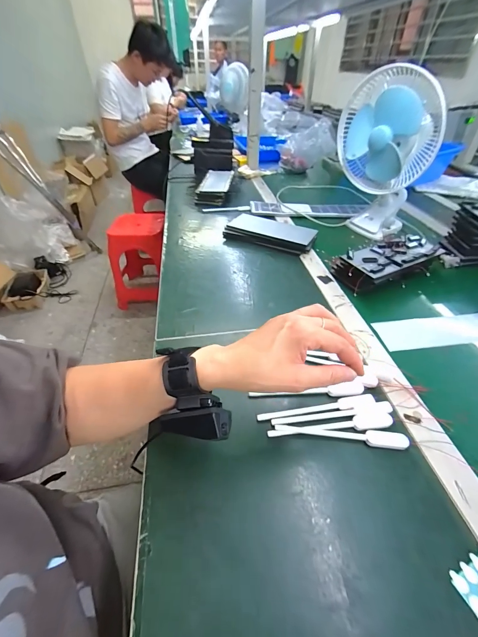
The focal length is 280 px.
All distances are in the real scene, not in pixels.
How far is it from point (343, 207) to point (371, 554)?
78.7 cm

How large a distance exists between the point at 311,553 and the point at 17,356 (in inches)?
12.68

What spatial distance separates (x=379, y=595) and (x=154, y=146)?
2054mm

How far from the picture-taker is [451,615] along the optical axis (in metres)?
0.22

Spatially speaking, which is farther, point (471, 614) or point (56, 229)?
point (56, 229)

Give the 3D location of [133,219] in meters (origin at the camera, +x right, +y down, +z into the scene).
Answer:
(-0.543, -0.508, 1.461)

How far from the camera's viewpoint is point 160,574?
238 millimetres

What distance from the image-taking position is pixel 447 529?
259 mm

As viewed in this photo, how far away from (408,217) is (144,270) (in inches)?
59.55

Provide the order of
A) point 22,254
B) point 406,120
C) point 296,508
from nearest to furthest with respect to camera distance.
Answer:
point 296,508 → point 406,120 → point 22,254

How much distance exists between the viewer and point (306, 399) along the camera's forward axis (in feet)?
1.19

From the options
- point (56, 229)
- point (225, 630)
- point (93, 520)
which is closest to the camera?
point (225, 630)

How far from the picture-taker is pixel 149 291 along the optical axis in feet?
5.12

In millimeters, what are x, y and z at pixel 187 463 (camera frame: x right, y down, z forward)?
(-55, 156, 307)

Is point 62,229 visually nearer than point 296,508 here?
No

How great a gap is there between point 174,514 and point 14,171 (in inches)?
81.30

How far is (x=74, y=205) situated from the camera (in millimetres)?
1981

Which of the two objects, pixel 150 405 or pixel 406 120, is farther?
pixel 406 120

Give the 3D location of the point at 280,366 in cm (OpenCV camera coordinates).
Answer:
(3.7, 4.3, 25.3)

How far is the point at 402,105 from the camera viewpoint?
0.53 m

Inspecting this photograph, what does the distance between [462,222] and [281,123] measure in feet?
5.17

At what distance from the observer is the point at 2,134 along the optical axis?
153.5 cm

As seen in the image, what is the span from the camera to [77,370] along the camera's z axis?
12.76 inches
